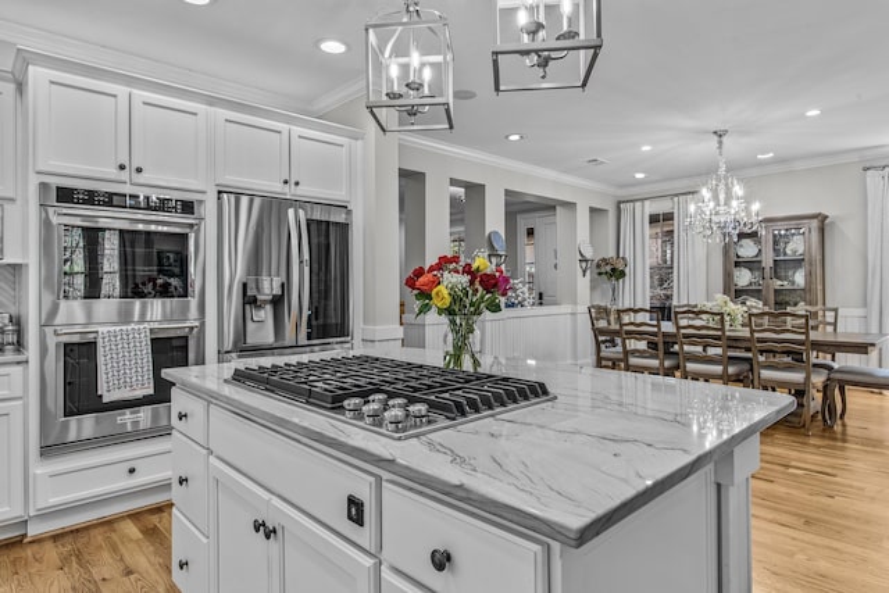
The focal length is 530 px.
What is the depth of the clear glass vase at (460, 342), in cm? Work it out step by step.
Endpoints: (462, 314), (462, 369)
Physical span: about 19.6 cm
Span in pixels = 369 - 314 = 55 px
Depth = focal length * physical span / span in pixels = 530 * 19.6 / 55 = 188.9 cm
